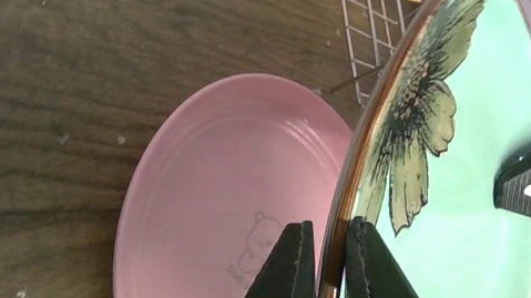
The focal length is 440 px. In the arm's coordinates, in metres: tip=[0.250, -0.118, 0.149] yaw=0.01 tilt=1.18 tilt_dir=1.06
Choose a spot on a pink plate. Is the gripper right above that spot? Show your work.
Pink plate: pixel (245, 161)
Spot straight below the gripper: (67, 282)
Offset right in the picture ≈ 0.085 m
Offset up in the picture ≈ 0.074 m
Picture right, in the arm's axes = (cos(yaw), sin(yaw)) = (cos(0.01), sin(0.01)) = (1.000, 0.010)
Picture up, in the arm's axes = (-sin(yaw), cos(yaw)) = (-0.010, 1.000)
Move = offset right × picture right + offset up × picture up = 0.085 × (1.000, 0.010) + 0.074 × (-0.010, 1.000) = (0.084, 0.075) m
Goal = tip + move = (0.250, -0.118) + (0.084, 0.075) = (0.334, -0.043) m
Distance to move = √(0.084² + 0.075²) = 0.113 m
Lined up (within 0.02 m)? 0.113 ≥ 0.02, so no
